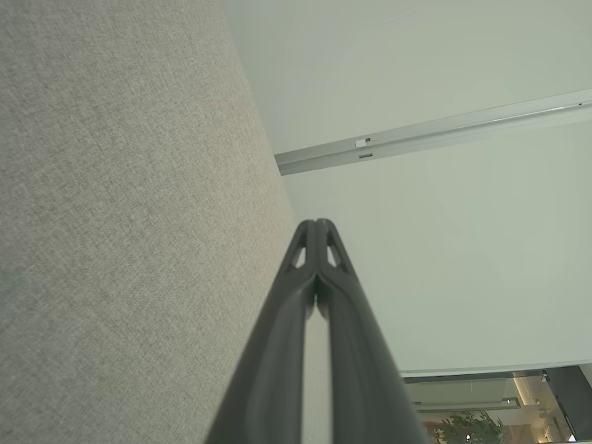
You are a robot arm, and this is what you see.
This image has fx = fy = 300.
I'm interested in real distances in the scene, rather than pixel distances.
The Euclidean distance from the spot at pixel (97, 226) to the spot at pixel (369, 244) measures 83.4 cm.
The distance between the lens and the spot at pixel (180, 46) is 24.4 cm.
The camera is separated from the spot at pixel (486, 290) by 96.2 cm.
